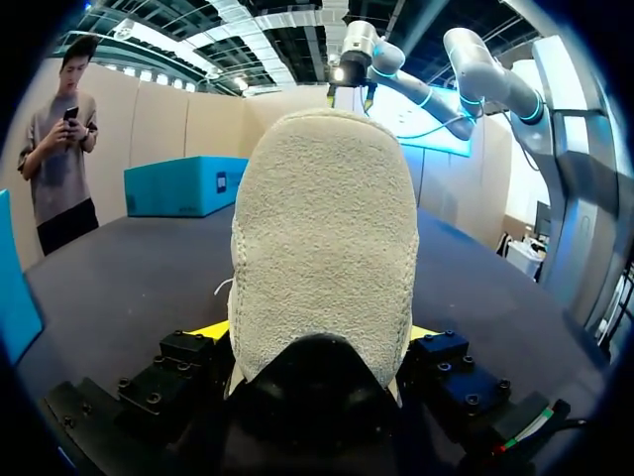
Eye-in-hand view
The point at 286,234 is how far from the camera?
6.3 centimeters

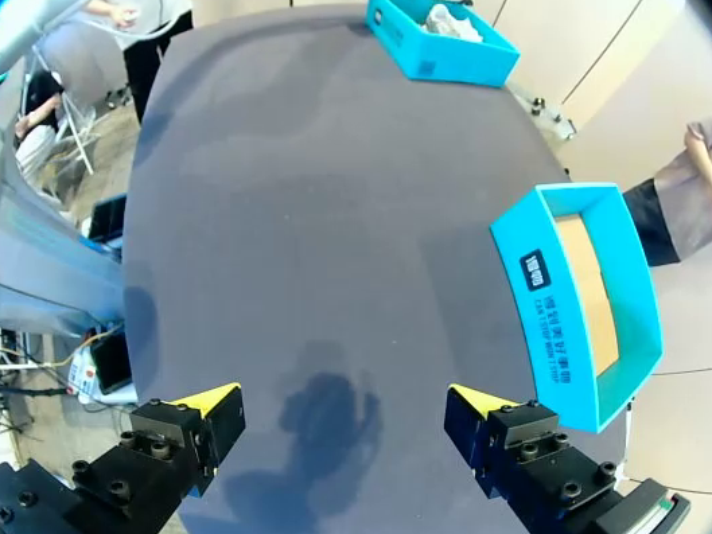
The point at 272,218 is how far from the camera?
42.4 centimeters

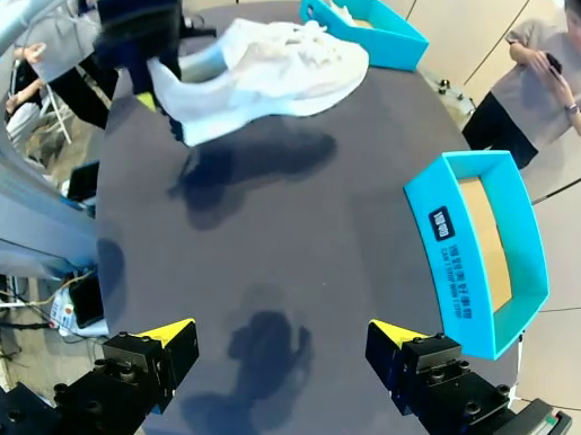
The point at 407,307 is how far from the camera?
38.7 centimeters

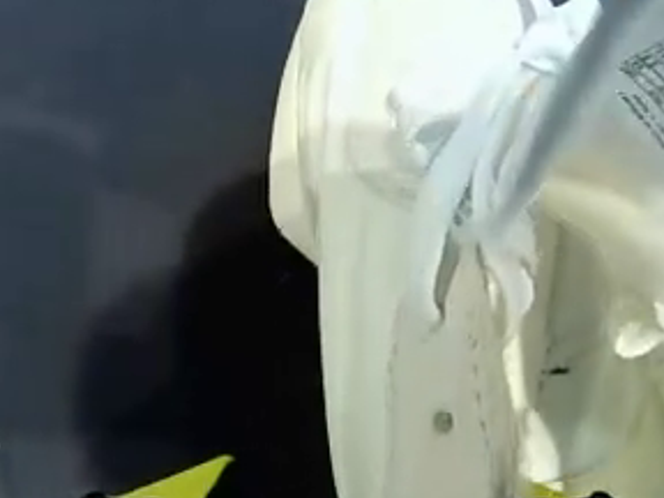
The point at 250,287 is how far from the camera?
16.2 centimeters

